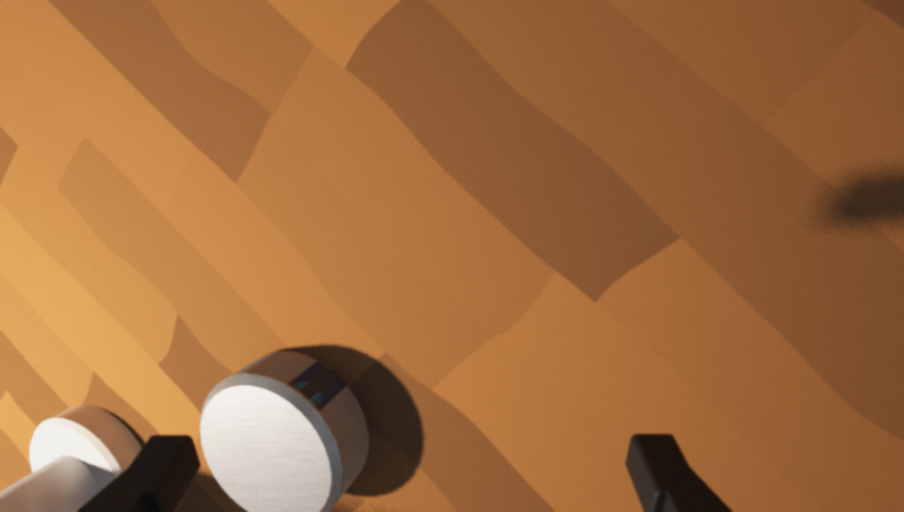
> Must the end effector translate rightward to align with the can at (285,434)?
No
> Fingertips: closer than 0.15 meters to the spot at (165,217)?
No
> Give me the side offset to the spot at (884,328), measured from the fingertips. Answer in metres. Reply in plain English.
0.16 meters to the right.
> Camera distance of the can at (285,434) (metres)? Reply in plain English.
Roughly 0.24 meters from the viewpoint.
> Q: how far are the fingertips from the spot at (374,145) (metres)? Reply in plain English.
About 0.14 meters.
> how far do I still have to push forward to be even with the spot at (884,328)
Answer in metres. Reply in plain English.
I'd say 0.06 meters.
